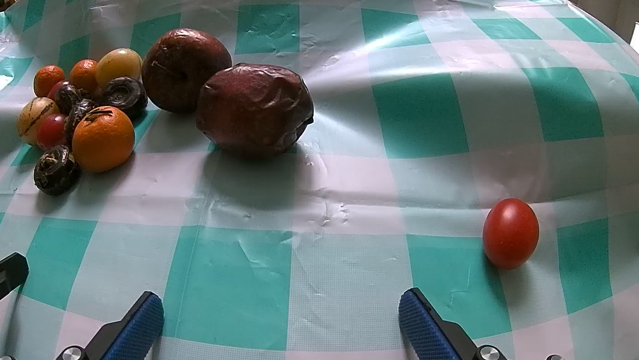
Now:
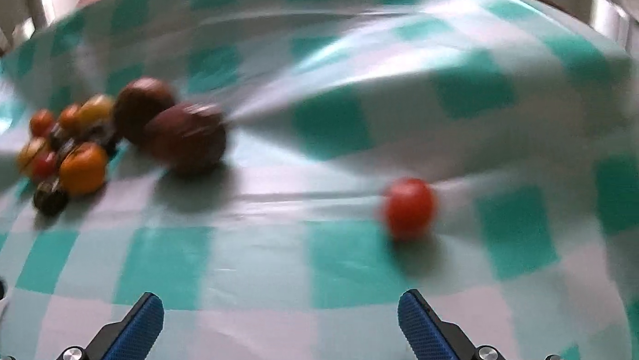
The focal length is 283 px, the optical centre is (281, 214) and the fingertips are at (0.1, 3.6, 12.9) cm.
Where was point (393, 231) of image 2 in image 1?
[497, 257]
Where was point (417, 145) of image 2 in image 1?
[509, 159]
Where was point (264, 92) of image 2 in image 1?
[331, 65]
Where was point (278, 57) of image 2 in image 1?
[345, 27]
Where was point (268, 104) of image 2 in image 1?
[338, 80]
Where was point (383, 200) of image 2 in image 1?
[483, 218]
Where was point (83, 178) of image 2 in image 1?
[104, 149]
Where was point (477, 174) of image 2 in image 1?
[564, 200]
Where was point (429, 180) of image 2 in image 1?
[526, 202]
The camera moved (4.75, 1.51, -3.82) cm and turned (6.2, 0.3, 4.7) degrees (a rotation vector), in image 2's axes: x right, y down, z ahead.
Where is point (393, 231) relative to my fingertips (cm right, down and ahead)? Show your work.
In image 1: (497, 257)
Lens distortion: too large to triangulate
Depth ≈ 14.7 cm
Right of the camera ≈ 6.1 cm
Down from the camera ≈ 0.9 cm
Offset = (right, down, depth) − fingertips = (6.1, 0.9, 14.7) − (0.1, 3.6, 12.9) = (6.0, -2.7, 1.8) cm
Is that point where the fingertips would close? no
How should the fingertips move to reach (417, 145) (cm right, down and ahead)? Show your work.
In image 1: (509, 159)
Lens distortion: too large to triangulate
Depth ≈ 17.7 cm
Right of the camera ≈ 9.4 cm
Down from the camera ≈ -4.8 cm
Offset = (right, down, depth) − fingertips = (9.4, -4.8, 17.7) − (0.1, 3.6, 12.9) = (9.3, -8.4, 4.8) cm
Is that point where the fingertips would close? no
